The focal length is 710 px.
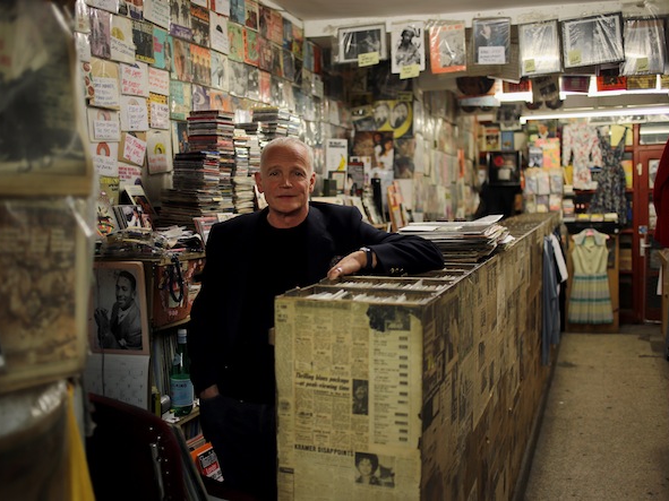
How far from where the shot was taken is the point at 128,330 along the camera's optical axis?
2.74m

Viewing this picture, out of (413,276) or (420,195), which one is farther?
(420,195)

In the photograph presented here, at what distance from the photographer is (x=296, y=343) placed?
5.25 feet

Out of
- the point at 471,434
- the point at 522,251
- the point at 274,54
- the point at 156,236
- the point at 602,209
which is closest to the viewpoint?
the point at 471,434

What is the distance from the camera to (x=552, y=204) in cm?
942

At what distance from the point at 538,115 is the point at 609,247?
1.95 meters

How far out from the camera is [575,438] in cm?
510

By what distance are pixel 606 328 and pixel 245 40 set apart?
612cm

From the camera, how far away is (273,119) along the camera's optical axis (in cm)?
470

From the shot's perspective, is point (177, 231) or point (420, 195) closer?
point (177, 231)

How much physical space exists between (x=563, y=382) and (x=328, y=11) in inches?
153

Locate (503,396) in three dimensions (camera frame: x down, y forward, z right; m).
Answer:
(0.61, 3.00, 0.71)

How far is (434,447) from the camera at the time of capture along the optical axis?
65.1 inches

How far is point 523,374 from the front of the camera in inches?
153

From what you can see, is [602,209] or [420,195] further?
[602,209]

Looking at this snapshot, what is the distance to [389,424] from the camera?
1.54 metres

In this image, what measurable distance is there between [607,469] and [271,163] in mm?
3237

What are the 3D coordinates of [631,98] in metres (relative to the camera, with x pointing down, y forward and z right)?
(-1.85, 8.72, 3.61)

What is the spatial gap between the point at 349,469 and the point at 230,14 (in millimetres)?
3887

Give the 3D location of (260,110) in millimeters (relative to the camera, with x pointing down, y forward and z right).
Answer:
(-925, 4703, -485)

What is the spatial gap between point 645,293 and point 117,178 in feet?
25.0

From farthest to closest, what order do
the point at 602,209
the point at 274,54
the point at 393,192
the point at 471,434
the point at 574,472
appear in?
the point at 602,209 → the point at 393,192 → the point at 274,54 → the point at 574,472 → the point at 471,434

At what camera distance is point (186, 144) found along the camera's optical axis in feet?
13.7
